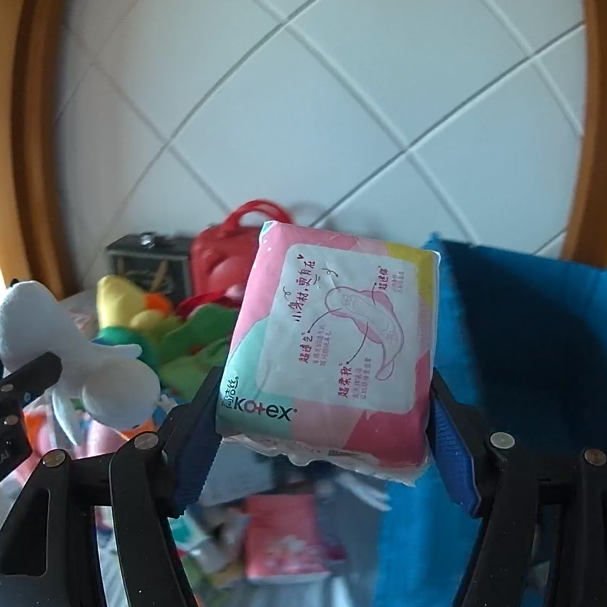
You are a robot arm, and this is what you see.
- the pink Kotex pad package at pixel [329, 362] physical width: 6.9 centimeters.
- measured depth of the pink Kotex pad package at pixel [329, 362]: 10.9 centimeters.
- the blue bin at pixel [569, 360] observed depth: 56.6 centimeters.
